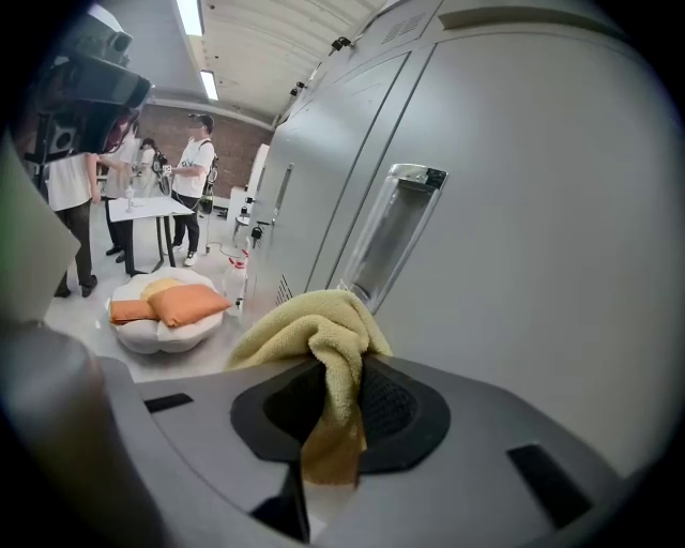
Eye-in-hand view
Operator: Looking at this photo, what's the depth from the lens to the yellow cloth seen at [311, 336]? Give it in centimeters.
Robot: 9.6 cm
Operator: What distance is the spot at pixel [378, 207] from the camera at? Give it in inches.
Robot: 4.3 in
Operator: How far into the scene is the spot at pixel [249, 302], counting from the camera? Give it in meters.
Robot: 0.533 m
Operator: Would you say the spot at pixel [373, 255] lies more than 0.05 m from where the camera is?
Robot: Yes
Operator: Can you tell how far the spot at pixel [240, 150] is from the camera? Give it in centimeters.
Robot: 335.2 cm
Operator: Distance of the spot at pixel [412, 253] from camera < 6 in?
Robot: Yes
